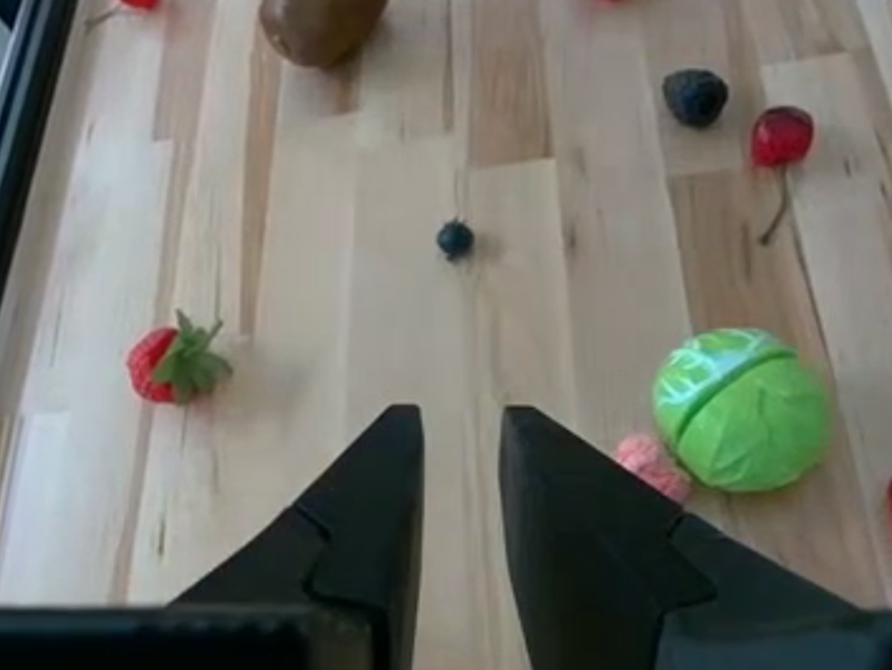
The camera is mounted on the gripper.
**Is it wrong to say the green ball isn't to the left of the strawberry near [173, 362]?**
no

**To keep the green ball in view, which half of the photo should you cover, the left or right?**
left

**Reading the camera's view from left to right, is the gripper reached before the strawberry near [173, 362]?**
no

